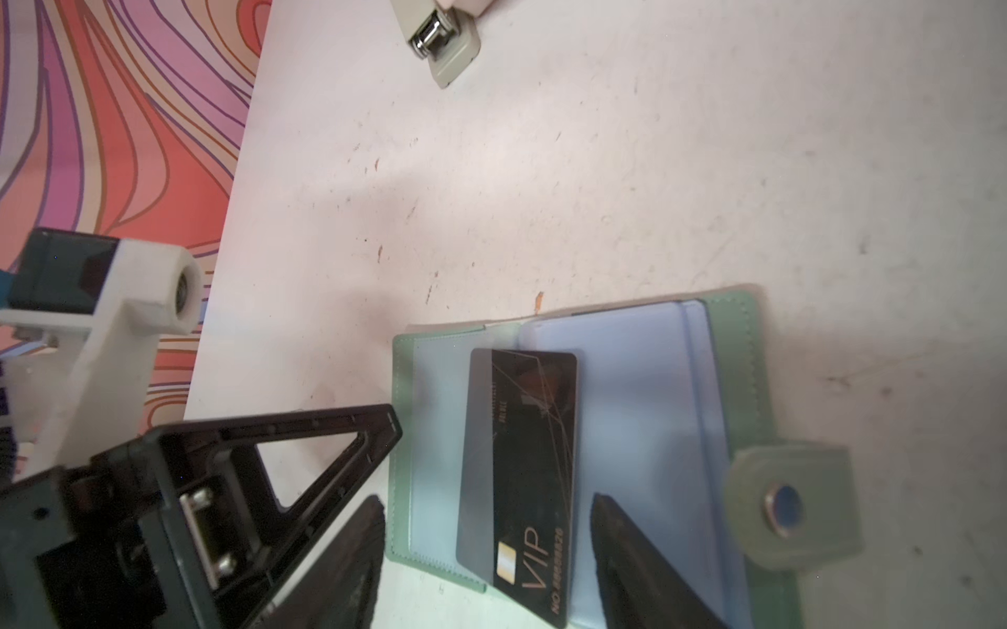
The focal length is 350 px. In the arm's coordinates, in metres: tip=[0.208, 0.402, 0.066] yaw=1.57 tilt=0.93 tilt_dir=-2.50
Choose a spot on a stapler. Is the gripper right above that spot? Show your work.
Stapler: at (443, 43)
Going straight down, the gripper lands at: (551, 485)
Error right in the picture ≈ -0.052 m
Error up in the picture ≈ 0.215 m
Picture right, in the arm's axes = (cos(yaw), sin(yaw)) = (cos(1.57), sin(1.57)) = (0.001, 1.000)
Picture up, in the arm's axes = (-sin(yaw), cos(yaw)) = (-1.000, 0.001)
Move = error right × picture right + error up × picture up = -0.052 × (0.001, 1.000) + 0.215 × (-1.000, 0.001) = (-0.215, -0.052) m
Goal = tip + move = (0.208, 0.402) + (-0.215, -0.052) = (-0.007, 0.350) m
Length of the move = √((-0.215)² + (-0.052)²) = 0.221 m
Lined up (within 0.02 m)? 0.221 ≥ 0.02, so no
